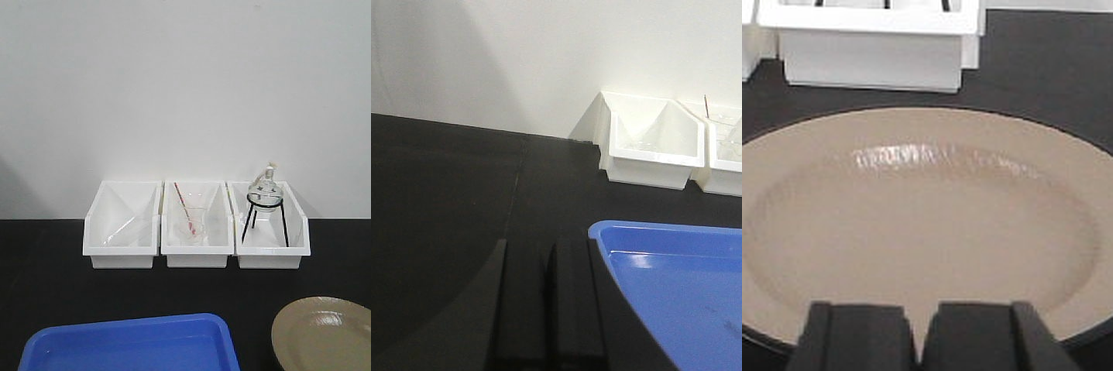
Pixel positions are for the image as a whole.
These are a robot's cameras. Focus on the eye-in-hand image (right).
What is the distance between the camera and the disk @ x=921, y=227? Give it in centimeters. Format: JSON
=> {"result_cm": 42.8}
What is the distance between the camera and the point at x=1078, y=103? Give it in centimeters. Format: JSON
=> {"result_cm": 62.6}
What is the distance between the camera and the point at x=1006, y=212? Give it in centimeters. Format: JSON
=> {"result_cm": 43.6}
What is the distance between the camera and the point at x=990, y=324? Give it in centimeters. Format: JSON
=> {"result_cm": 10.9}
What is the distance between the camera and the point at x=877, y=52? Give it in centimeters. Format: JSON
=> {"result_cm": 61.8}
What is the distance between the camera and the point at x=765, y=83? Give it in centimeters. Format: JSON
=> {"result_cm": 64.8}
